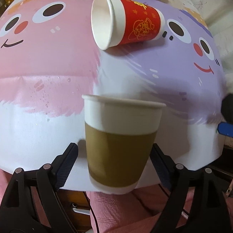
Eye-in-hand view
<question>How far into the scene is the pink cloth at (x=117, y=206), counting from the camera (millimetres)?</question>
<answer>255 mm</answer>
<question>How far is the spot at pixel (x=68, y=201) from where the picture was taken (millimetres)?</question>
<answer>744 mm</answer>
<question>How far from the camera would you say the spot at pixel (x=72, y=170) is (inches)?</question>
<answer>5.2 in</answer>
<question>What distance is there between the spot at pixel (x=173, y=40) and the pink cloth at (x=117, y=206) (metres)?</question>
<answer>0.443 m</answer>
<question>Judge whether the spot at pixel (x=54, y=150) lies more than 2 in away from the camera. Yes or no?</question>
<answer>Yes</answer>
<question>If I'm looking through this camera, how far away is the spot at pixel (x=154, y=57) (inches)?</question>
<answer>5.7 in</answer>
